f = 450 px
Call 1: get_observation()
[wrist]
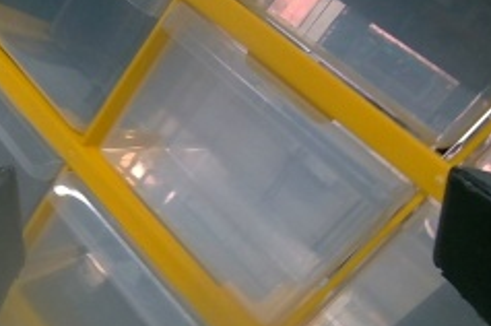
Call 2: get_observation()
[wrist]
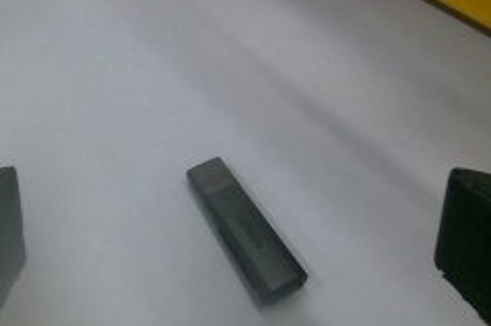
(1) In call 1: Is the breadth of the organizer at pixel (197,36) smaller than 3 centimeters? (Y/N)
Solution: N.
